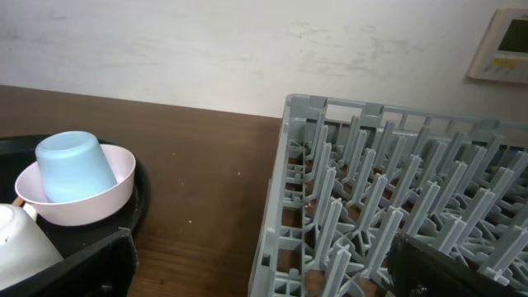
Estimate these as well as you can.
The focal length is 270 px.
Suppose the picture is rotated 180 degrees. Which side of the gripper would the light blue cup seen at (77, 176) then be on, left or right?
Right.
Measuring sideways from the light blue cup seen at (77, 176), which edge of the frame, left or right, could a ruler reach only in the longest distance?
Right.
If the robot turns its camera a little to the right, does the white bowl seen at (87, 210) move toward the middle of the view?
No.
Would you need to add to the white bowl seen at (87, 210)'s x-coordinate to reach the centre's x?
Yes.
